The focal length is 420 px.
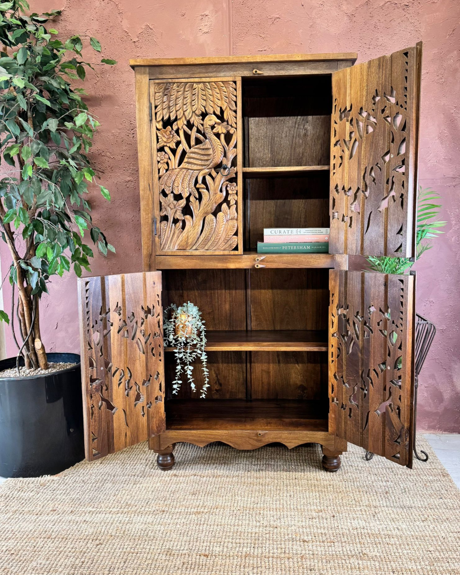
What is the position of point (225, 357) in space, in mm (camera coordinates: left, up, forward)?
(25, -434, 2580)

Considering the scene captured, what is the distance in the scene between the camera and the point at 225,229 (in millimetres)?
2111

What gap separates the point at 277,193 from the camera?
2477 mm

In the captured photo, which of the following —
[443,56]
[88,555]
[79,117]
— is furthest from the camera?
[443,56]

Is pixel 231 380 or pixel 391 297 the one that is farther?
pixel 231 380

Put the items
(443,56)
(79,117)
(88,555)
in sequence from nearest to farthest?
1. (88,555)
2. (79,117)
3. (443,56)

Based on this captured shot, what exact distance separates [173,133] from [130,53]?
84 cm

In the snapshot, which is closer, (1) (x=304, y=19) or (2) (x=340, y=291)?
(2) (x=340, y=291)

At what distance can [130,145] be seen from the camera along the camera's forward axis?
2.58 m

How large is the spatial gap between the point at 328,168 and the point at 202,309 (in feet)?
3.58

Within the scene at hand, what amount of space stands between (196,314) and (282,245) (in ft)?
1.97

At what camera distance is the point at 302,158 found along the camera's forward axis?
243 centimetres

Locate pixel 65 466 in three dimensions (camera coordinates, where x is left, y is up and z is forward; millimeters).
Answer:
(887, -968, 2268)

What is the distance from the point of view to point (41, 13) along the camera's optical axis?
8.21ft

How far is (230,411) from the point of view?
7.89 ft

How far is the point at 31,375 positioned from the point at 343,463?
5.77ft

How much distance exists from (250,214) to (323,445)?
4.40 ft

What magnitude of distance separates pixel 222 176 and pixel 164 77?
0.55m

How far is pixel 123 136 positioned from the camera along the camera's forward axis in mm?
2576

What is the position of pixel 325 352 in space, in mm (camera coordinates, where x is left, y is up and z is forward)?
(-580, -394, 2545)

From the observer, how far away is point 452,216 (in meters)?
2.49

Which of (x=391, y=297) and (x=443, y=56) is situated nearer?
(x=391, y=297)

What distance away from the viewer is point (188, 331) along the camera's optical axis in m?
2.22
